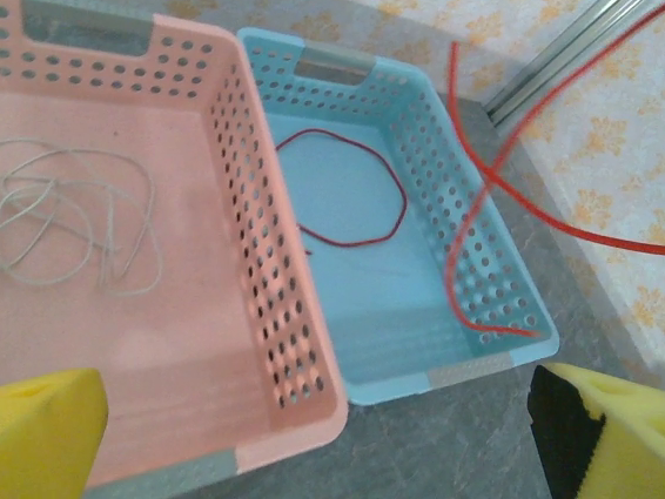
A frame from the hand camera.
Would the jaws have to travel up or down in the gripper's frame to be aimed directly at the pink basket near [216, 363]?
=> Down.
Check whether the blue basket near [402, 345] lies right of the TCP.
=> Yes.
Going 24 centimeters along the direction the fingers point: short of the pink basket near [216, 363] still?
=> No.
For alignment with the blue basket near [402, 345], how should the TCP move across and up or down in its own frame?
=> 7.2 centimeters to the right, 18.9 centimeters down.
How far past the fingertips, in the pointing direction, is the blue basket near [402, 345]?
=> 22.9 centimeters.
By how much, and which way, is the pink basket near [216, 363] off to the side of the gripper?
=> 6.4 centimeters to the left.
